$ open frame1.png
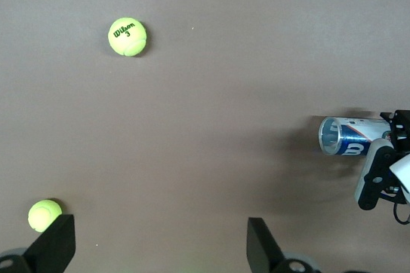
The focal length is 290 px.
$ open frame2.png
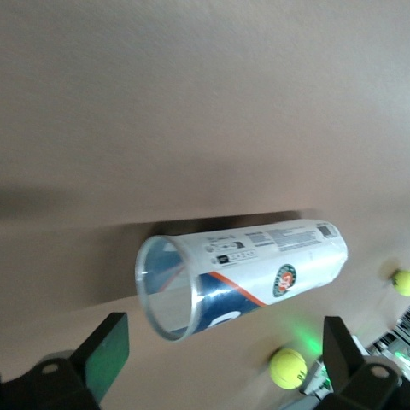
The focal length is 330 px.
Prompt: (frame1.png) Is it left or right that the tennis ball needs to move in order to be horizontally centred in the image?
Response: right

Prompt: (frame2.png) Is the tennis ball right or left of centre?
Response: right

